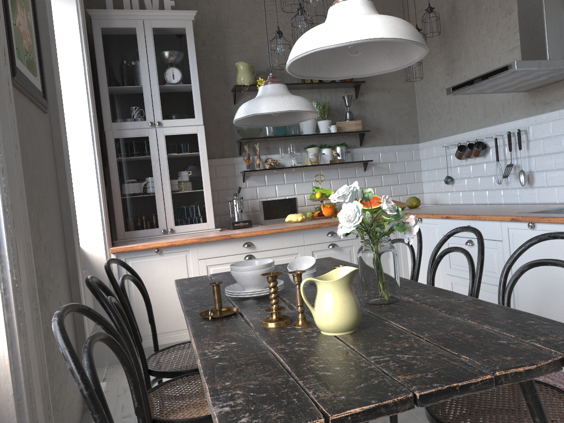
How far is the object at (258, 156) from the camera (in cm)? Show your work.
Endpoints: (257, 142), (258, 169)
Physical size ≈ 25.5 cm
Apparent size = √((258 - 257)² + (169 - 142)²) = 27 px
Focal length ≈ 490 px
Depth = focal length × physical size / apparent size = 490 × 25.5 / 27 = 462.8 cm
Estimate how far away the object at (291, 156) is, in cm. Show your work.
Endpoints: (289, 144), (292, 166)
Physical size ≈ 21.7 cm
Apparent size = √((292 - 289)² + (166 - 144)²) = 22 px
Depth = focal length × physical size / apparent size = 490 × 21.7 / 22 = 483.3 cm
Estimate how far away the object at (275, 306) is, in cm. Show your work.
Endpoints: (276, 271), (276, 327)
Physical size ≈ 17.2 cm
Apparent size = 327 - 271 = 56 px
Depth = focal length × physical size / apparent size = 490 × 17.2 / 56 = 150.5 cm
